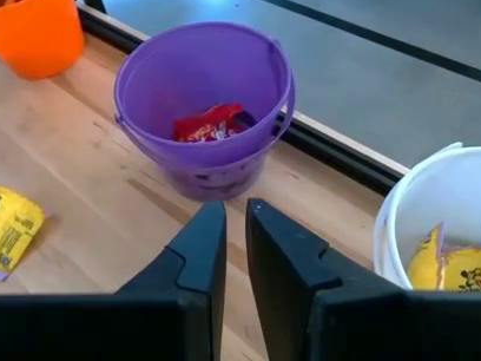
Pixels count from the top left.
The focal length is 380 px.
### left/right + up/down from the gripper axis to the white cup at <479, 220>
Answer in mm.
right: 203 mm, down: 99 mm

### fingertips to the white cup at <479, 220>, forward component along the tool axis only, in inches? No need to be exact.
6 in

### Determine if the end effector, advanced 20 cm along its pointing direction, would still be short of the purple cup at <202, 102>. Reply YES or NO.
YES

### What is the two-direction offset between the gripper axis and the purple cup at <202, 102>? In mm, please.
left: 12 mm, down: 43 mm

